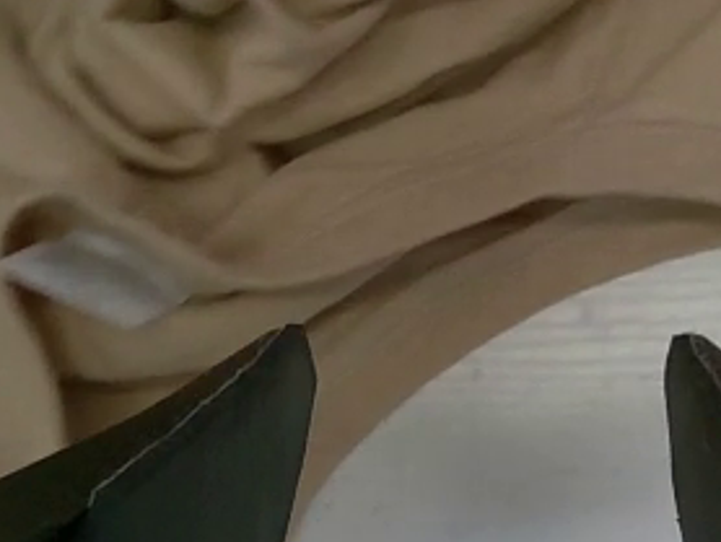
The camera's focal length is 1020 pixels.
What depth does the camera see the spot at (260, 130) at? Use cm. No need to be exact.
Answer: The z-distance from the camera to the spot at (260, 130) is 23 centimetres.
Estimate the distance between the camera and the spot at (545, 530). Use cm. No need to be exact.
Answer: Relative to the camera, the spot at (545, 530) sits at a depth of 23 centimetres.
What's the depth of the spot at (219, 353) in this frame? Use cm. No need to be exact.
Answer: In camera coordinates, the spot at (219, 353) has a depth of 23 centimetres.
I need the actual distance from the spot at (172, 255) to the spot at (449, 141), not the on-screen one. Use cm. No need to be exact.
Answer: The estimated distance from the spot at (449, 141) to the spot at (172, 255) is 6 centimetres.
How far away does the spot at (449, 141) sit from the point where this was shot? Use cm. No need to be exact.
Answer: The estimated depth of the spot at (449, 141) from the camera is 23 centimetres.
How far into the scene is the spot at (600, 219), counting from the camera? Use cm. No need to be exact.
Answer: The camera sees the spot at (600, 219) at a depth of 23 centimetres.
